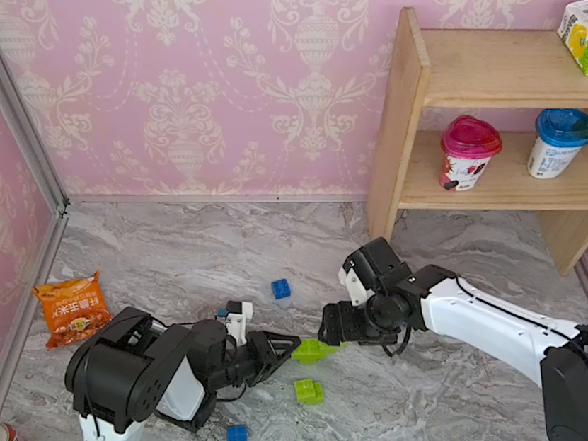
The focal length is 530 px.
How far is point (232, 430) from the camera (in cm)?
88.0
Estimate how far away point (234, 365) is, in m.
0.868
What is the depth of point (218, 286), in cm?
107.5
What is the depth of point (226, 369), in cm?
86.0
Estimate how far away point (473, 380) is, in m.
0.946
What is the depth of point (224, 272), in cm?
109.9
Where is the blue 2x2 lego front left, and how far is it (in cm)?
(239, 438), 86.2 cm
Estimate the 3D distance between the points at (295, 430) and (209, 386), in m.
0.181
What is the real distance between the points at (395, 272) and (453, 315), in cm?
13.6
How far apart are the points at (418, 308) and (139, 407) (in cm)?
35.1
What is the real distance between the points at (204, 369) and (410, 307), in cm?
32.6
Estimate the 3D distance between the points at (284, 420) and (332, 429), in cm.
8.3
